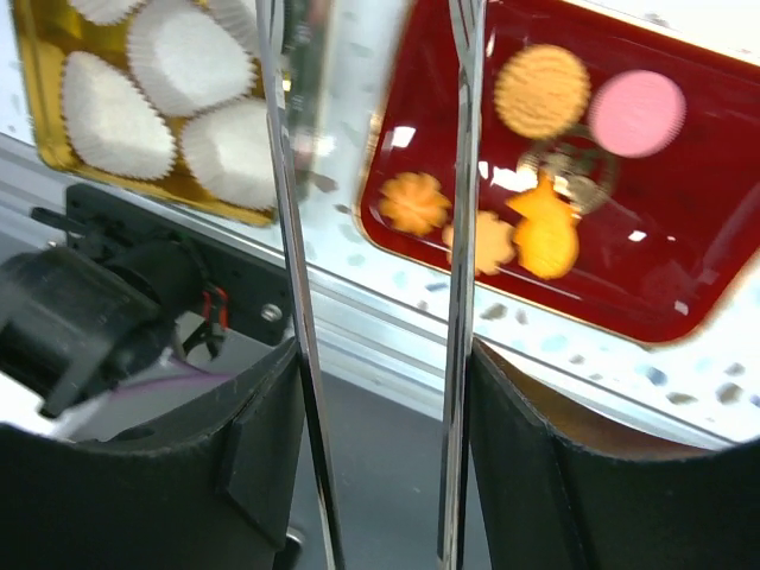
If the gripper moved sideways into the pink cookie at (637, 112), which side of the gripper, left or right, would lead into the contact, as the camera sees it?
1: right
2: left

1: right

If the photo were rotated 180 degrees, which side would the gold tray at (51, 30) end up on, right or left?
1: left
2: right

2: right

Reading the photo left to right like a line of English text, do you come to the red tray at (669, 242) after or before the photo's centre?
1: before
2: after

2: after

